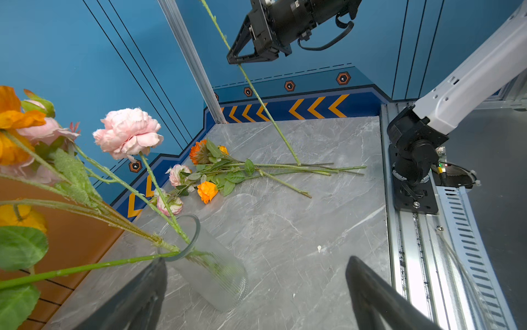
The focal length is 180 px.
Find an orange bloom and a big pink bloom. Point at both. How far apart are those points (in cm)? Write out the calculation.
Orange bloom: at (198, 150), depth ~ 61.8 cm
Big pink bloom: at (129, 135), depth ~ 24.2 cm
Gap in the image plane ~ 2.8 cm
Depth gap = 61.8 - 24.2 = 37.6 cm
Distance = sqrt(gap in the image plane**2 + depth gap**2) = sqrt(2.8**2 + 37.6**2) = 37.7 cm
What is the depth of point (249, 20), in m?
0.288
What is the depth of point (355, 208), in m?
0.423
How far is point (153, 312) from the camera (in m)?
0.082
